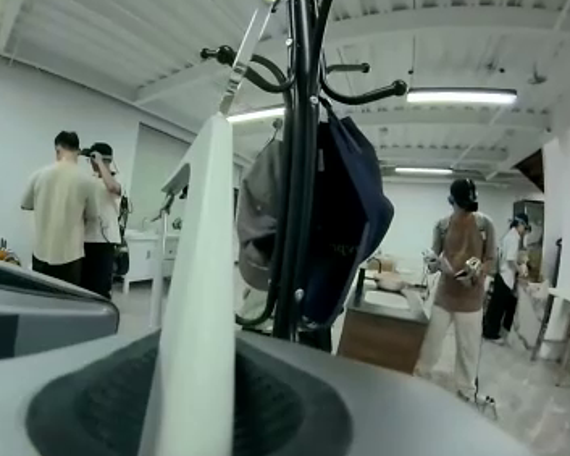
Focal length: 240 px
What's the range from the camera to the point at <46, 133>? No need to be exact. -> I'd say 6 feet.
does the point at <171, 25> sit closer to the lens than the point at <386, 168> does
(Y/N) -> Y
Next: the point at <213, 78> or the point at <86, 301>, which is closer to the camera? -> The point at <86, 301>.
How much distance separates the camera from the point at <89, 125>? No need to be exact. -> 8 feet from the camera.
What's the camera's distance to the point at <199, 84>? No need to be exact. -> Roughly 9 feet.
